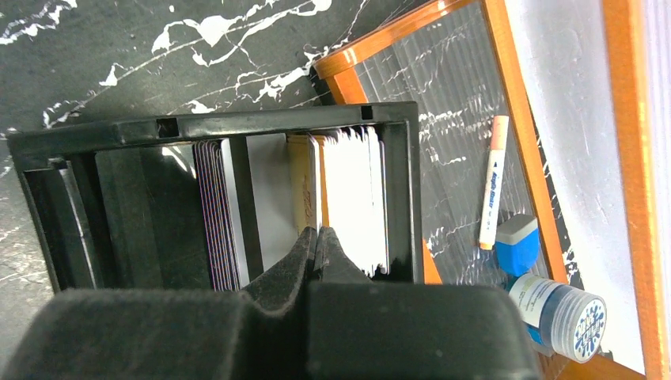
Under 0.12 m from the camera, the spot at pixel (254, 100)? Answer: no
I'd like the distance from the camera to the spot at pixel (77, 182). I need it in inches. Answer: 5.6 in
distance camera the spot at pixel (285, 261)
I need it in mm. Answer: 100 mm
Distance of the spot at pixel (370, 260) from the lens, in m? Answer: 0.208 m
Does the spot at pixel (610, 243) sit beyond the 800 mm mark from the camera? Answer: no
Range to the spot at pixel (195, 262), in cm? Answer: 19.9 cm
